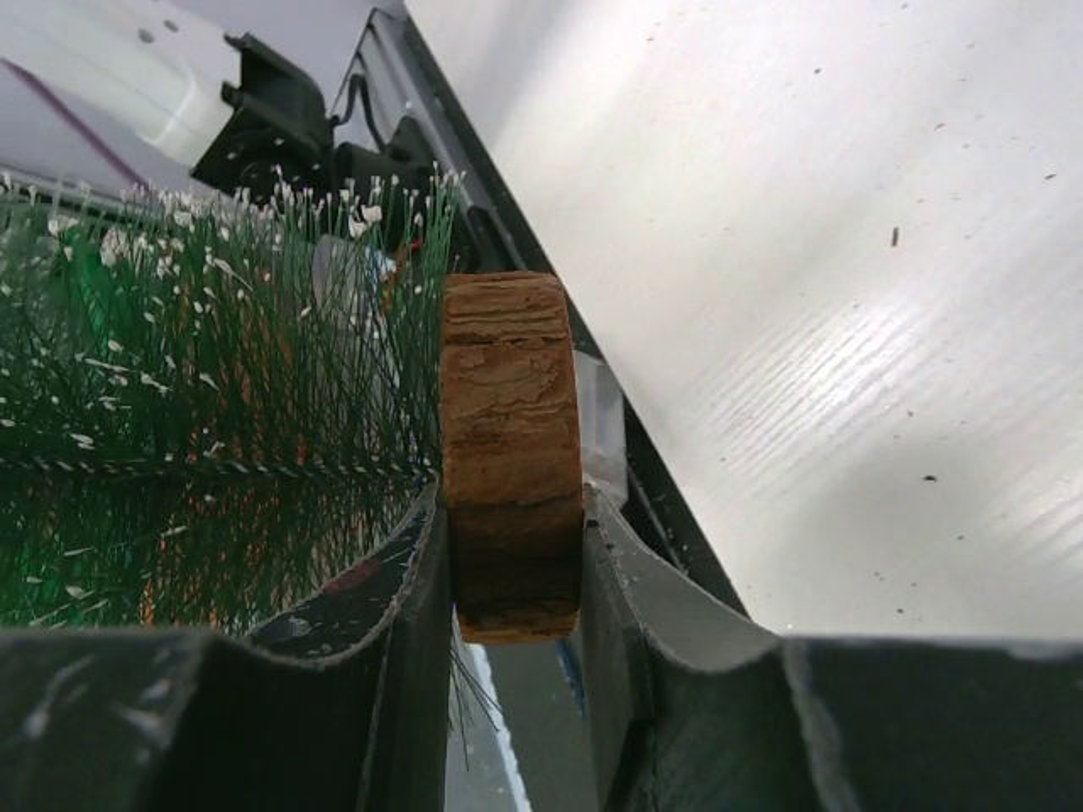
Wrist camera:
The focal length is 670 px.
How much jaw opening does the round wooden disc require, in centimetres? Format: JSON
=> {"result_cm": 2.5}
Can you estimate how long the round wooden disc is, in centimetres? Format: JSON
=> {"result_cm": 7.5}
